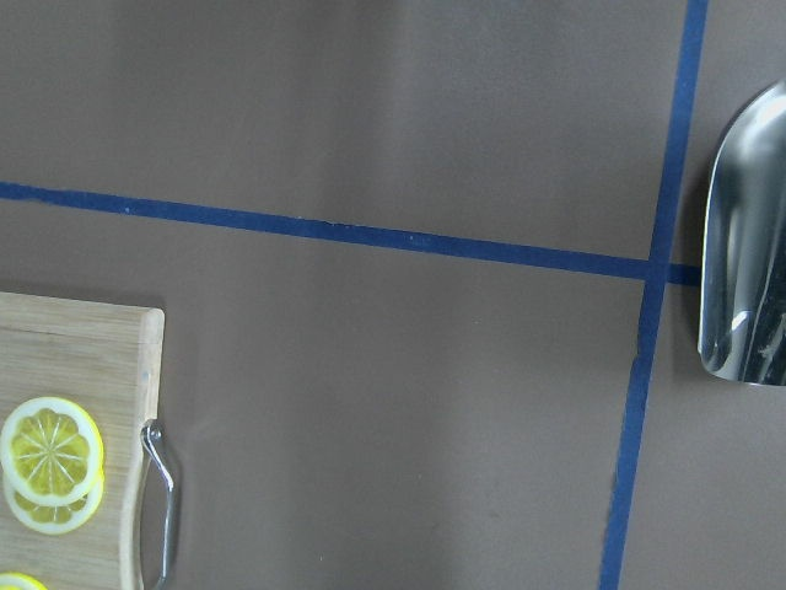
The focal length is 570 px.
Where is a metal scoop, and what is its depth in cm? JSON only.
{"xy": [743, 269], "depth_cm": 26.4}
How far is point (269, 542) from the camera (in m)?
0.311
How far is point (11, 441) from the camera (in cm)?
30.1
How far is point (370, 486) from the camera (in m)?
0.304
